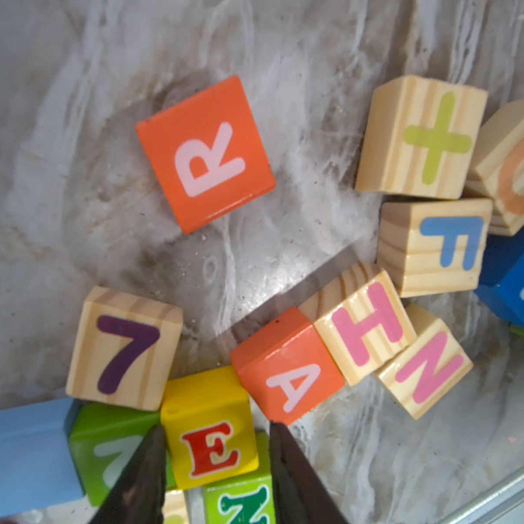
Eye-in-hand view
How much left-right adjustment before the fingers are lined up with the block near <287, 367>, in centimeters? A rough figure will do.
About 2 centimeters to the right.

